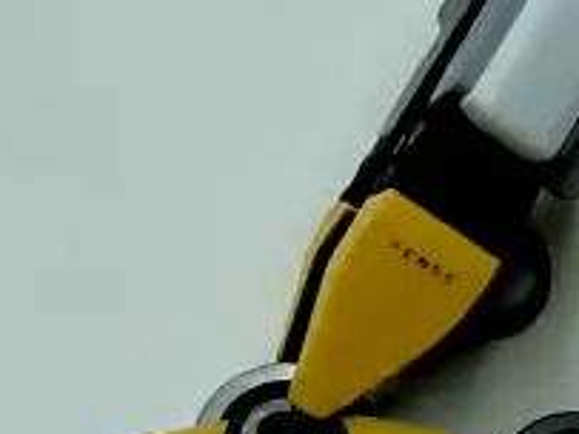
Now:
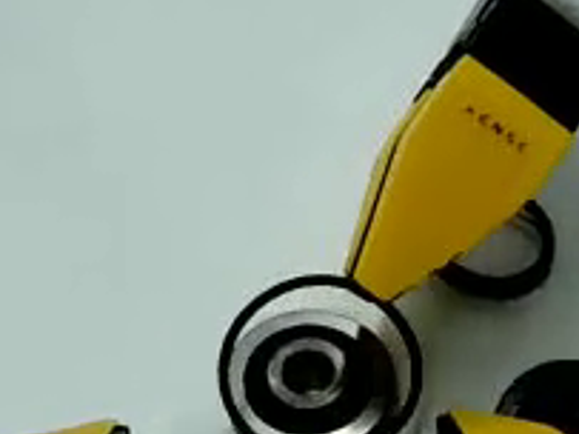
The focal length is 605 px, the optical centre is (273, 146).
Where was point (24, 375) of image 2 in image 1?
out of view
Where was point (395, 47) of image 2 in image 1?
[373, 52]
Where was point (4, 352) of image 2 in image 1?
out of view
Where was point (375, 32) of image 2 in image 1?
[351, 36]
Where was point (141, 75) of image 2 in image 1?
[103, 87]
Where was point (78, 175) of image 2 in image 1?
[37, 201]
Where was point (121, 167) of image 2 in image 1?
[82, 191]
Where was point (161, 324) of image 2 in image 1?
[126, 369]
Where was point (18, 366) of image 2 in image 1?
out of view
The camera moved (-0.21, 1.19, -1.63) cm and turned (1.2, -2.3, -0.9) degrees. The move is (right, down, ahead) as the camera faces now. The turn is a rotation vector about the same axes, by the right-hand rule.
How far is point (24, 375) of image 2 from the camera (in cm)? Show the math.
Match in image 1: out of view, so can't triangulate
Estimated depth ≈ 16.0 cm
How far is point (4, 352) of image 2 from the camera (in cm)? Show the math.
Match in image 1: out of view, so can't triangulate
Estimated depth ≈ 16.7 cm
